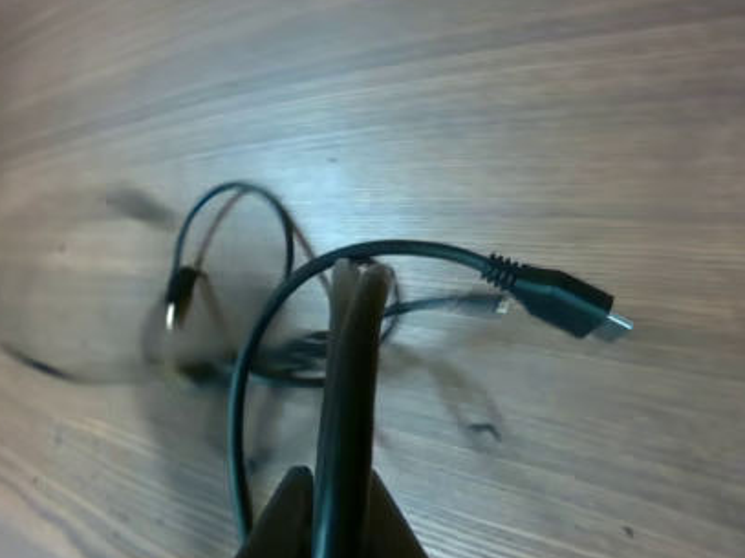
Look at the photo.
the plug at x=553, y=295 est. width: 2.7 cm.
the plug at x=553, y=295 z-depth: 31.6 cm.
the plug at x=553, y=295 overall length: 7.8 cm.
